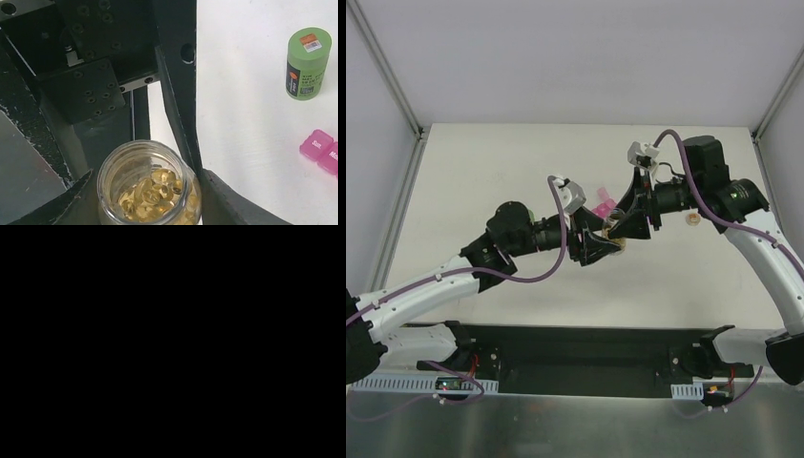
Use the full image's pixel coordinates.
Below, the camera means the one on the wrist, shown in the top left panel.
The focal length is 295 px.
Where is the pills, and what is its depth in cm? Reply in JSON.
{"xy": [152, 201], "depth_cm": 15.7}
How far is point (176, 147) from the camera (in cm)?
49.0
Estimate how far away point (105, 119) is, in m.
0.563
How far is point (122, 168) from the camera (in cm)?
16.6
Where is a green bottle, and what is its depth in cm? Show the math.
Location: (308, 64)
Edge pixels: (287, 59), (325, 67)
Apparent size = sqrt((325 - 287)^2 + (67 - 59)^2) = 39 px
Actual size ≈ 4.8 cm
Distance = focal length * actual size / apparent size = 295 * 4.8 / 39 = 36.3 cm
